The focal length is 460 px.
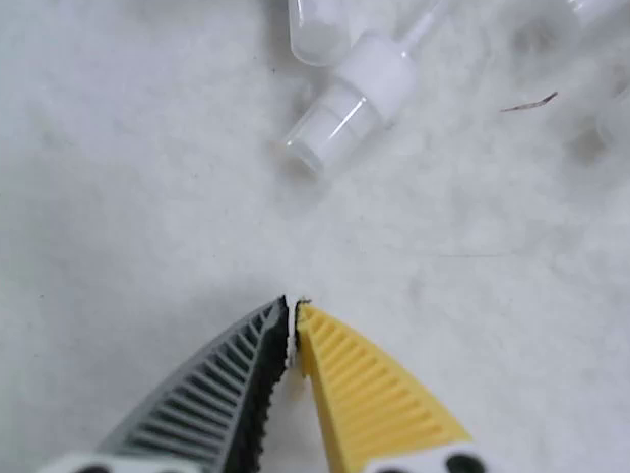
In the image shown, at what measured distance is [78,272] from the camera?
15.5cm

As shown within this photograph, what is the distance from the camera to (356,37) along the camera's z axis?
15.3cm

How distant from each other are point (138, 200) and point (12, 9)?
0.094 metres

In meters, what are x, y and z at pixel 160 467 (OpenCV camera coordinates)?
(-0.024, 0.035, 0.071)

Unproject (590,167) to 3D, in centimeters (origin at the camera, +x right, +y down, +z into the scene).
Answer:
(8.2, -2.0, 13.5)

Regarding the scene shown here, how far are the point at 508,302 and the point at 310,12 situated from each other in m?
0.104

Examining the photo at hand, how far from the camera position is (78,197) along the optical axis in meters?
0.159

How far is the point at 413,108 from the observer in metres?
0.145

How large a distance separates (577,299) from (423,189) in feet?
0.177

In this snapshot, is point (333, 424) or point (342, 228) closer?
point (333, 424)

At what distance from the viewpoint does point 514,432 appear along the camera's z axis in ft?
0.423

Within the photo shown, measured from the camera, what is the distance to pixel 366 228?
14.3cm

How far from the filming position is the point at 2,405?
0.153m

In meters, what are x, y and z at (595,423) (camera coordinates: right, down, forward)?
(0.078, 0.052, 0.126)

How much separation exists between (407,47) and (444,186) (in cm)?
4.8

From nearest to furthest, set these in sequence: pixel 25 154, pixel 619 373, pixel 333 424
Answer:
pixel 333 424 < pixel 619 373 < pixel 25 154

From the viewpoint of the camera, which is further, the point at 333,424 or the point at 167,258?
the point at 167,258

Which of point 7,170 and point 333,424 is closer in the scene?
point 333,424

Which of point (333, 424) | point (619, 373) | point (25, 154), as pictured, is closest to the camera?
point (333, 424)

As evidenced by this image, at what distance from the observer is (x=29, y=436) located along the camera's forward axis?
0.151m

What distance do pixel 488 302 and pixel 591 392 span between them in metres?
0.036

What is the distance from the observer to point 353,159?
14.6 centimetres

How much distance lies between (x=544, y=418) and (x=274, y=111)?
124 mm
